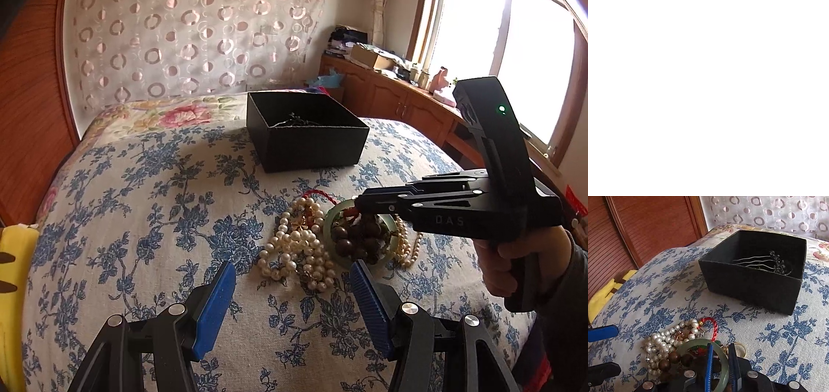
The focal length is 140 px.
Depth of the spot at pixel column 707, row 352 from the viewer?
9.9 cm.
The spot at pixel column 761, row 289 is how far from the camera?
14.4 cm.
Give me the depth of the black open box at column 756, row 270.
13.0 cm.
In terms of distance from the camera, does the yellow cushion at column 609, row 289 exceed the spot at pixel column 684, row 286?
Yes.
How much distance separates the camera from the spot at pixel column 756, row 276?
13.5 cm.
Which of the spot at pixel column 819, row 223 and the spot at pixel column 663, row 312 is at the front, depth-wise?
The spot at pixel column 663, row 312.
